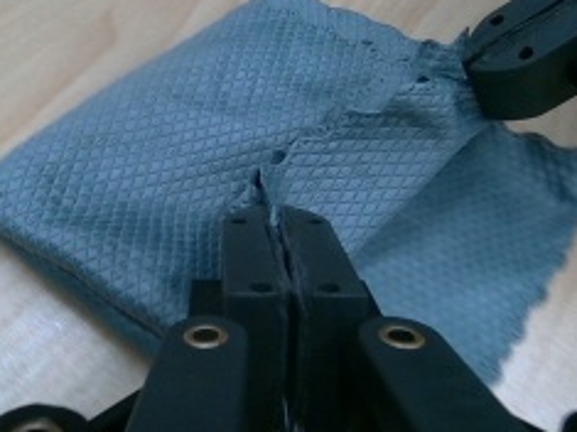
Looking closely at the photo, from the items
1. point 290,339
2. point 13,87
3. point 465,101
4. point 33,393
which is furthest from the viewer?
point 13,87

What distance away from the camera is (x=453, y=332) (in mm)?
119

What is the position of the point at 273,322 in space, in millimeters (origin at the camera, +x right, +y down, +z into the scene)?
(-2, 15, 77)

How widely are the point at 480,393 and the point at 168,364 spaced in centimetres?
3.6

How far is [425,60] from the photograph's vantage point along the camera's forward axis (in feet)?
0.429

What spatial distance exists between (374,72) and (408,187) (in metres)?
0.031

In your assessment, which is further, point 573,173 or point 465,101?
point 573,173

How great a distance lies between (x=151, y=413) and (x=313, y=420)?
29 mm

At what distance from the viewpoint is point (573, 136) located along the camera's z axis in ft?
0.600

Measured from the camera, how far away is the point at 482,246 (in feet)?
0.450

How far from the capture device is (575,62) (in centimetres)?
12.8

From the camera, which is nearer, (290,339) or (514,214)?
(290,339)

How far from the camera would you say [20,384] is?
109 millimetres

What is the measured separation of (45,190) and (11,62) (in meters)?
0.084

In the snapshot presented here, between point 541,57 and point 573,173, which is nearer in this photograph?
point 541,57

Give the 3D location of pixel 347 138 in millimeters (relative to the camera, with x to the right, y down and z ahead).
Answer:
(12, -17, 118)

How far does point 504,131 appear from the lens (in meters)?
0.156

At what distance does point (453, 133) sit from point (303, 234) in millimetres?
53

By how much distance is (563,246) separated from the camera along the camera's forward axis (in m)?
0.149

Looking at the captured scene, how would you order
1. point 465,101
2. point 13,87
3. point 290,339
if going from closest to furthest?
point 290,339, point 465,101, point 13,87

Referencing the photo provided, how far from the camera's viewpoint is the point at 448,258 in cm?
13.1

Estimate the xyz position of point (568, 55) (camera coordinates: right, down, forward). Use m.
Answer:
(0.061, -0.036, 0.127)

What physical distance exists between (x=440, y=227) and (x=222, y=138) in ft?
0.192
